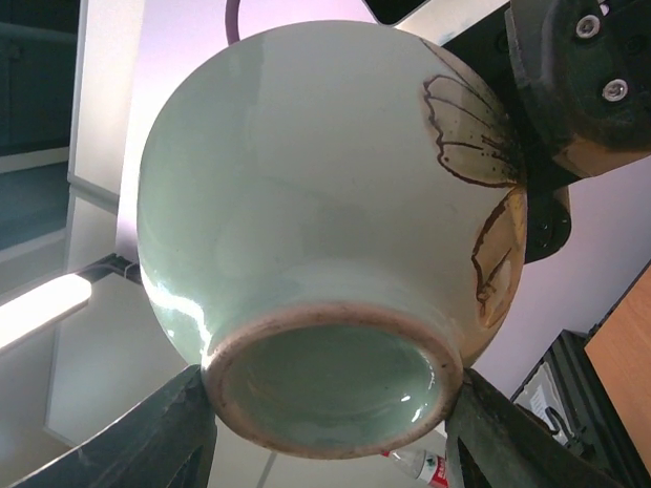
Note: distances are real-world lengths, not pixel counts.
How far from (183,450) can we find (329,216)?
0.052 meters

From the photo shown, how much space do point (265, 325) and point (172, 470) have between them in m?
0.031

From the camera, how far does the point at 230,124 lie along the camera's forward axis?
86mm

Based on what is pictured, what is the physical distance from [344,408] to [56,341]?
1.442 meters

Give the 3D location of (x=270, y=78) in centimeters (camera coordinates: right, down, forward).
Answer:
(-1.2, -3.6, 8.7)

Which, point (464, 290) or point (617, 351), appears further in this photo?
point (617, 351)

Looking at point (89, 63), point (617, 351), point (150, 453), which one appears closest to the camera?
point (150, 453)

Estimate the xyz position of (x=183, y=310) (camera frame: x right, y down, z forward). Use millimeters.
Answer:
(-32, 15, 93)

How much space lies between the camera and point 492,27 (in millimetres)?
141

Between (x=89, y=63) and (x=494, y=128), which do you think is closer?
(x=494, y=128)

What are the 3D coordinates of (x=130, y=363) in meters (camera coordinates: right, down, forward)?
(-0.562, 0.345, 1.179)

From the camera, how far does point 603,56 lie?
0.412 ft

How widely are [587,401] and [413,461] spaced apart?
15.59 inches

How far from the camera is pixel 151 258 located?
0.097 metres

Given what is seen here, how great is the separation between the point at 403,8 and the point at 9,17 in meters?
2.248

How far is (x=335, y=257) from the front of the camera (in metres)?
0.079

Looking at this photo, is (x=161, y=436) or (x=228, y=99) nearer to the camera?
(x=161, y=436)

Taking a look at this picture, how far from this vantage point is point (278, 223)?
80mm

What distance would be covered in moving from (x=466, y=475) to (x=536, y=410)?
738mm

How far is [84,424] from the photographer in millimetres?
1362

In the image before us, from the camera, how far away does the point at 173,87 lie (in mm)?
776

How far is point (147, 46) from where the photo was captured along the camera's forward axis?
76.5 cm

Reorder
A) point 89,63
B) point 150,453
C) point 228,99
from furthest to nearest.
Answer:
point 89,63 > point 228,99 > point 150,453
